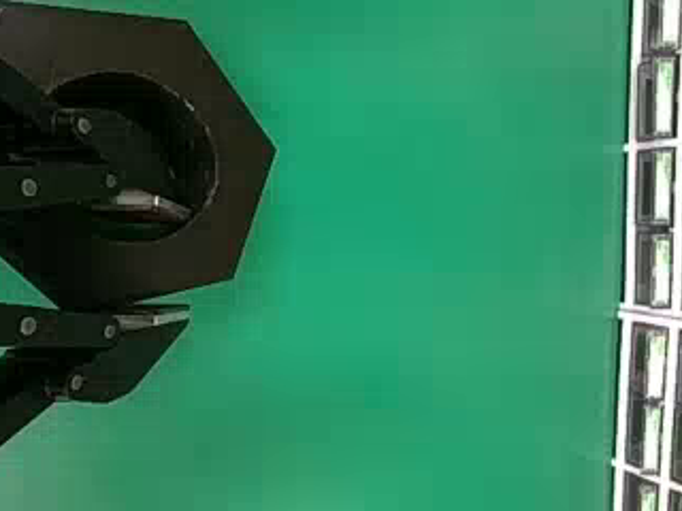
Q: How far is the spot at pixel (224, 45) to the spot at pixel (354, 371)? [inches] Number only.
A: 8.1
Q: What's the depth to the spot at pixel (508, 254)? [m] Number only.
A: 0.363
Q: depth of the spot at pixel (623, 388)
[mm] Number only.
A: 449
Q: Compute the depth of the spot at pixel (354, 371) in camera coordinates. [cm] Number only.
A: 30.2
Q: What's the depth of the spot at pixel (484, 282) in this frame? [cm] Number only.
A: 35.2
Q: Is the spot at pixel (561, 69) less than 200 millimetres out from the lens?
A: no
